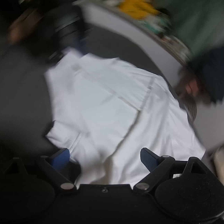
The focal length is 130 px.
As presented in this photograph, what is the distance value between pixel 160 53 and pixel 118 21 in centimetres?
49.9

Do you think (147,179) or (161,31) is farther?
(161,31)

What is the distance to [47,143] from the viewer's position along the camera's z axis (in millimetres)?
160

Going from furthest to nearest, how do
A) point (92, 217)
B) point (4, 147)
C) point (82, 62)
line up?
point (82, 62), point (4, 147), point (92, 217)

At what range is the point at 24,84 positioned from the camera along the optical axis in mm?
185

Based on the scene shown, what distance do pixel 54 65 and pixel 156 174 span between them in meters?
0.277

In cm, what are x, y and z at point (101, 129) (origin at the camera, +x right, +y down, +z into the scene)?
(-1.9, 3.1, 22.6)

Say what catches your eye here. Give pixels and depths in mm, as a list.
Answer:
- shirt (111, 106): 273 mm

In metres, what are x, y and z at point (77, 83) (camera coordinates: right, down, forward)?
(-0.072, -0.059, 0.258)

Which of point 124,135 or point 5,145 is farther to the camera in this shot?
point 124,135

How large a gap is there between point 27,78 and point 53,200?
8.84 inches

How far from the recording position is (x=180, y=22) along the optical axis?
103.0cm

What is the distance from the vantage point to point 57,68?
0.250 metres

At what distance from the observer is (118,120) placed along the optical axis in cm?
26.2

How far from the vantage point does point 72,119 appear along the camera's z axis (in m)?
0.205

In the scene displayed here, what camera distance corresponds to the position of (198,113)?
143.2 centimetres

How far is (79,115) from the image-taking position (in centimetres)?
21.7

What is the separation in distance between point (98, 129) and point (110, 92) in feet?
0.367
